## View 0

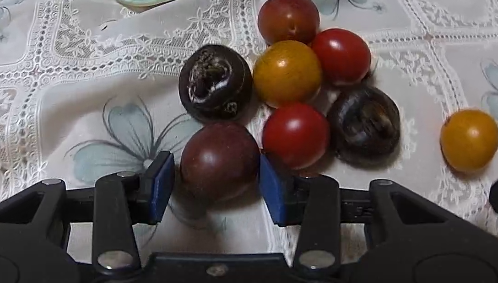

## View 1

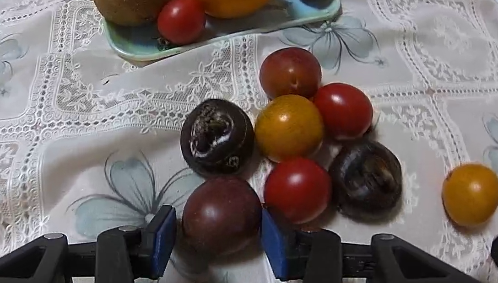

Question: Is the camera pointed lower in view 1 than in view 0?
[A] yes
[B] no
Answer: [B]

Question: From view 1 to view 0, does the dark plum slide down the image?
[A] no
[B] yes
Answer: [A]

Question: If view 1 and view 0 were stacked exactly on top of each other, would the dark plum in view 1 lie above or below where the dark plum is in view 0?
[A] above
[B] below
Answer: [B]

